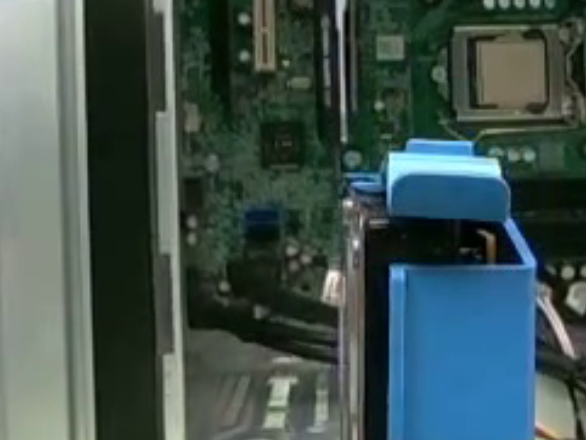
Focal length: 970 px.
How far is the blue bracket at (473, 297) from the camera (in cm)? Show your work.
Real size ≈ 2.0 cm
Edge pixels: (391, 298), (534, 297)
Apparent size = √((534 - 391)² + (298 - 297)²) = 143 px
Distance from the camera = focal length · real size / apparent size = 970 · 2.0 / 143 = 13.6 cm
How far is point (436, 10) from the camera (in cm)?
45.8
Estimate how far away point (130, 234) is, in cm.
29.6
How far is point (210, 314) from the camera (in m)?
0.43
